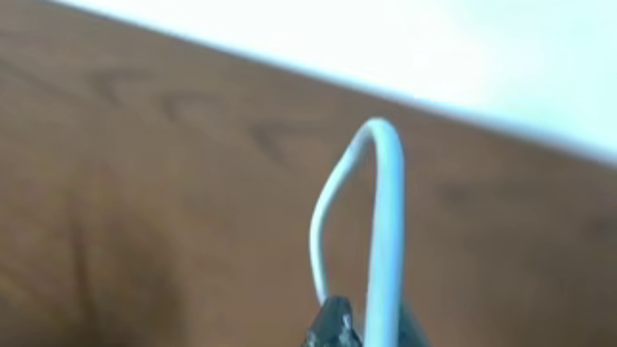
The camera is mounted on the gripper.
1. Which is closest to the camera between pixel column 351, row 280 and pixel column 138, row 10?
pixel column 351, row 280
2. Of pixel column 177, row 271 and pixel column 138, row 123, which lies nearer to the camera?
pixel column 177, row 271
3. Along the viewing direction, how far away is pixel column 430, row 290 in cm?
52 cm
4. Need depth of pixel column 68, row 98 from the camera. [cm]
68 cm
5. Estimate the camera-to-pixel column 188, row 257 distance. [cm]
55 cm
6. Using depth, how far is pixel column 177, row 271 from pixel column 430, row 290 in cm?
21 cm
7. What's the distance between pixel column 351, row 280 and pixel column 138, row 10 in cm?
43 cm
